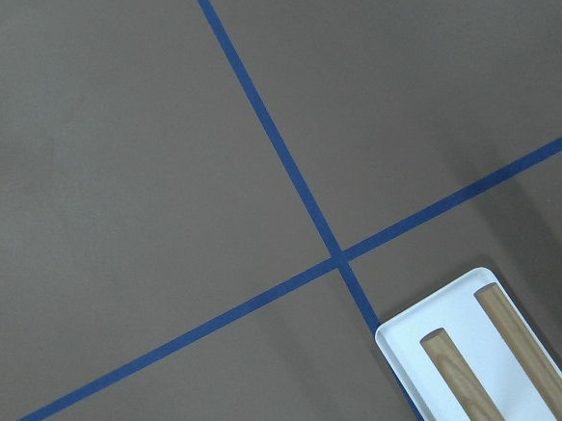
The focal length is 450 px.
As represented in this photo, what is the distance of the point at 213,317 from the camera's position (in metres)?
0.390

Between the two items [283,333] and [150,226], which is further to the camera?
[150,226]

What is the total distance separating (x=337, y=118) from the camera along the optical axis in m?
0.386

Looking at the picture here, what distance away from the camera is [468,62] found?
0.370 meters

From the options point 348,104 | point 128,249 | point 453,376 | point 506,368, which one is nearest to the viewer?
point 453,376

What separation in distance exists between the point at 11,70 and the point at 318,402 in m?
0.432

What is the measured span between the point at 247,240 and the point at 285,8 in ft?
0.695

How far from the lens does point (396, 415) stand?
352mm

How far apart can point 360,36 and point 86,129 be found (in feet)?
0.880

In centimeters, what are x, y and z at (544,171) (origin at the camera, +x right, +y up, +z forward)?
(20.8, 3.1, 35.0)

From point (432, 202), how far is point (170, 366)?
0.264 metres

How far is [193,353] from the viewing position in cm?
39.0

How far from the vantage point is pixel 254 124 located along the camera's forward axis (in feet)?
1.312

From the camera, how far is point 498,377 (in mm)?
338

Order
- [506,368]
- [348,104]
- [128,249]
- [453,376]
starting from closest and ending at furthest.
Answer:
[453,376] < [506,368] < [348,104] < [128,249]

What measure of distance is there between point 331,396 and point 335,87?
260 millimetres

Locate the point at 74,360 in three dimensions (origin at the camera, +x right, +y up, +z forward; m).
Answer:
(-0.187, -0.136, 0.410)

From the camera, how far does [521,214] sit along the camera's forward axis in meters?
0.350

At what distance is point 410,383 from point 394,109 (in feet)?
0.736

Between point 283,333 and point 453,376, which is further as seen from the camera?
point 283,333

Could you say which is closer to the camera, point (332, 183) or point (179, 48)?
point (332, 183)

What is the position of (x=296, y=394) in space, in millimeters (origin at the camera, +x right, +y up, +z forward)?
(13, -152, 369)

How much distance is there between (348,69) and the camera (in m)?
0.388
